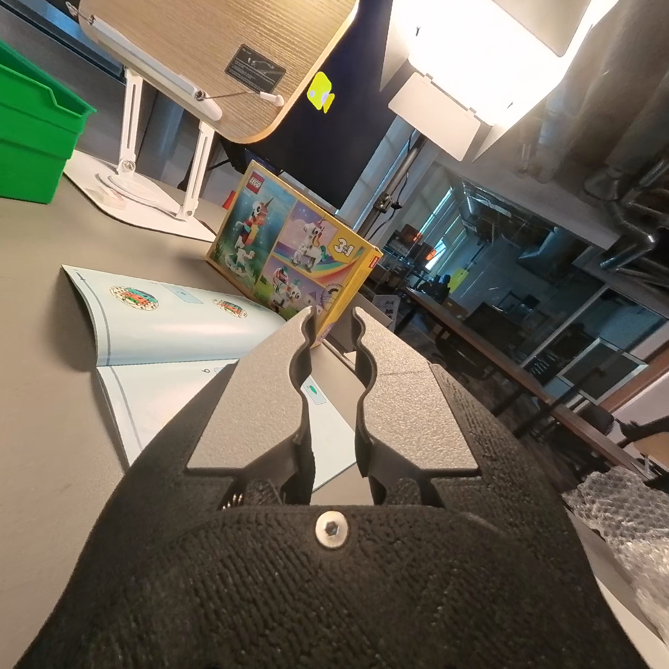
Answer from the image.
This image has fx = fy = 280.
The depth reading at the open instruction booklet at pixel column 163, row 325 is 0.203 metres.
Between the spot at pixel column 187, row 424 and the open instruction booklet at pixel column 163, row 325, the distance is 0.157 metres.
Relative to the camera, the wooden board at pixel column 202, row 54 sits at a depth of 0.344 metres.
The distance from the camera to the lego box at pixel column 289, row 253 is 0.330 metres.
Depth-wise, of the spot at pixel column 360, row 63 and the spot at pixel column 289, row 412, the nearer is the spot at pixel column 289, row 412.
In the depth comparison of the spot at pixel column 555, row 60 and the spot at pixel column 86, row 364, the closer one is the spot at pixel column 86, row 364.
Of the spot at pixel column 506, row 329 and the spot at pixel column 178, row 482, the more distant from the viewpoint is the spot at pixel column 506, row 329.
